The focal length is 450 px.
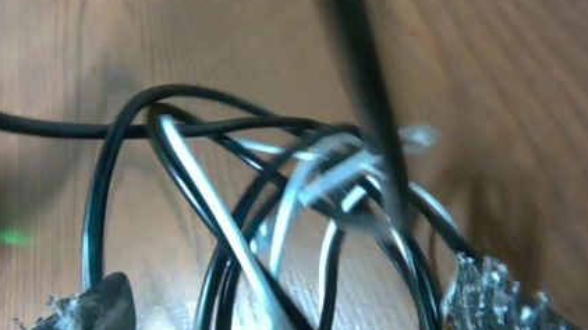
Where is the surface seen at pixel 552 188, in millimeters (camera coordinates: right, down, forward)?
(124, 11, 219)

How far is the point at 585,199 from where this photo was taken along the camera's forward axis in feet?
0.69

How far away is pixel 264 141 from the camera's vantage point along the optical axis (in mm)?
301

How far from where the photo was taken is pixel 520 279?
20.9 centimetres

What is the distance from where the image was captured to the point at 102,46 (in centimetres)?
42.5

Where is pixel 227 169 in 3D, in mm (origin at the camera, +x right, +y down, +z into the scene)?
(-44, 3, 303)

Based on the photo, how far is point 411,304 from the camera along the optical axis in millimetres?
224

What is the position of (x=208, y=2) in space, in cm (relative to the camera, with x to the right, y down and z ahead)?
(-7.5, -14.2, 38.6)

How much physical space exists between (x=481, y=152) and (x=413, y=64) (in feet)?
0.23

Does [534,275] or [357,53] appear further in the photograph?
[357,53]

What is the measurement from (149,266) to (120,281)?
0.22m

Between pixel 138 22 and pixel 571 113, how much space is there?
358mm

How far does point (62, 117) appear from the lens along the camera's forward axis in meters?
0.40

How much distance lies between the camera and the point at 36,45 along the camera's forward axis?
0.48 m

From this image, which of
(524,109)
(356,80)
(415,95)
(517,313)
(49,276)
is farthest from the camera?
(49,276)

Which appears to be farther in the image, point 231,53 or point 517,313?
point 231,53

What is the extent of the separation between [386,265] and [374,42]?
0.479 feet

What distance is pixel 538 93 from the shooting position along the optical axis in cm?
24.0

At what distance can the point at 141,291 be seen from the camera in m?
0.29

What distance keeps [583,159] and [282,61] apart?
0.635ft

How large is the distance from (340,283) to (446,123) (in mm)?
106

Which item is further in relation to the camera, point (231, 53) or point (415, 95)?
point (231, 53)

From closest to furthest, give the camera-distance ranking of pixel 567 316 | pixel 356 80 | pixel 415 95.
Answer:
pixel 567 316, pixel 415 95, pixel 356 80
